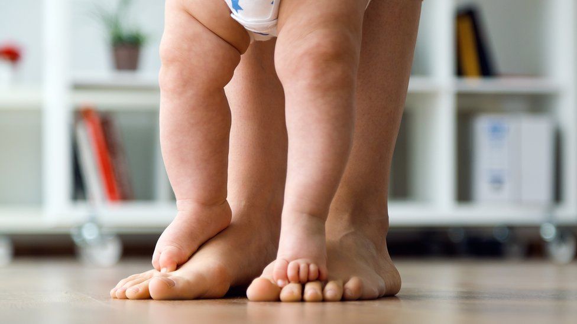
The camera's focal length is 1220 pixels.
Q1. How far off is the red book seen at 101,153 from whoever took this picture? I need it in m.
A1. 3.67 meters

Q2. What would a ruler say the red book seen at 101,153 is, lengthwise? I need it in m.
A2. 0.29 meters

